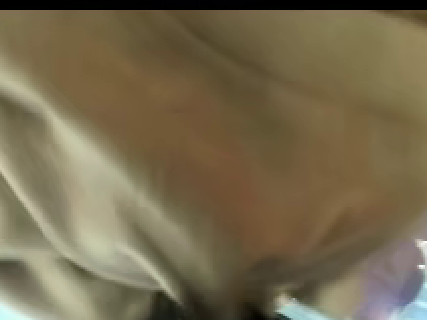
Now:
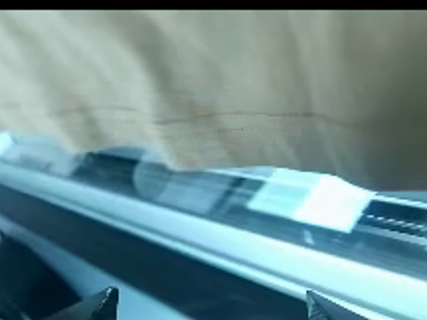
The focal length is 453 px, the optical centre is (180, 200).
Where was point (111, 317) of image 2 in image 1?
on the gripper
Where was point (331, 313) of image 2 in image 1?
on the gripper
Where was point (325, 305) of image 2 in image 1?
on the gripper
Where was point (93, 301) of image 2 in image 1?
on the gripper
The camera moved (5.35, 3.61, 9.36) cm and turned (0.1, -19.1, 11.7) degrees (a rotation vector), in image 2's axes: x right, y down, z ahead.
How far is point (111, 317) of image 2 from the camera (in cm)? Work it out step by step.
In image 1: it moves with the camera, so can't triangulate
Estimated depth ≈ 15.9 cm
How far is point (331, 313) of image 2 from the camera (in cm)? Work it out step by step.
In image 1: it moves with the camera, so can't triangulate
Estimated depth ≈ 13.8 cm
